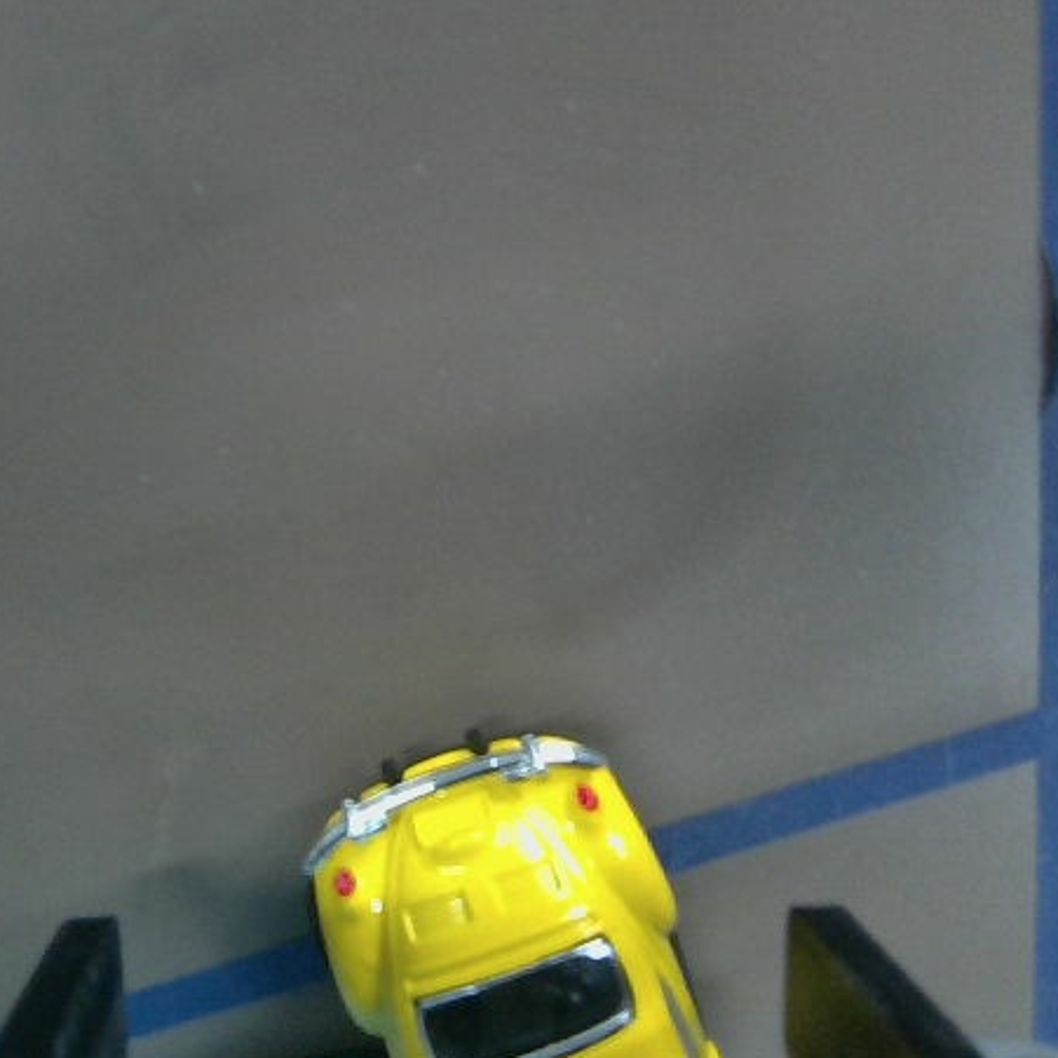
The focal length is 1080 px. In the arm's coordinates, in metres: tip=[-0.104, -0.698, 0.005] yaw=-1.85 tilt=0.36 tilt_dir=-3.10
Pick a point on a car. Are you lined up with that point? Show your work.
Car: pixel (493, 894)
Going straight down, the gripper lands at: (449, 942)
Offset right in the image ≈ 0.002 m
Offset up in the image ≈ 0.025 m
Image right, in the arm's axes = (cos(yaw), sin(yaw)) = (cos(-1.85), sin(-1.85)) = (-0.276, -0.961)
Image up, in the arm's axes = (-sin(yaw), cos(yaw)) = (0.961, -0.276)
Move = offset right * image right + offset up * image up = 0.002 * (-0.276, -0.961) + 0.025 * (0.961, -0.276) = (0.023, -0.009) m
New position = tip + move = (-0.104, -0.698) + (0.023, -0.009) = (-0.081, -0.707) m
Length of the move = sqrt(0.023^2 + (-0.009)^2) = 0.025 m
Lined up (within 0.02 m)? 0.025 >= 0.02, so no
